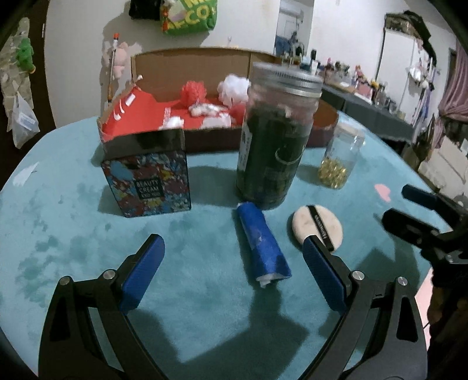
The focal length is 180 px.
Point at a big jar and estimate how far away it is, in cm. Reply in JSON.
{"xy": [276, 137], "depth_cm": 12.4}
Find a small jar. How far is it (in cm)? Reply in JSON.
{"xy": [341, 156], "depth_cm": 18.5}
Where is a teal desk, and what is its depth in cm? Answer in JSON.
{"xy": [88, 263], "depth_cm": 10.7}
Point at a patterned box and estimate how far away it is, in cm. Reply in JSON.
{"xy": [148, 175], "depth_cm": 12.8}
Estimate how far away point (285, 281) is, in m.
0.121
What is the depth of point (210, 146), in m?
0.233
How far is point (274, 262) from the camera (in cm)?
11.6
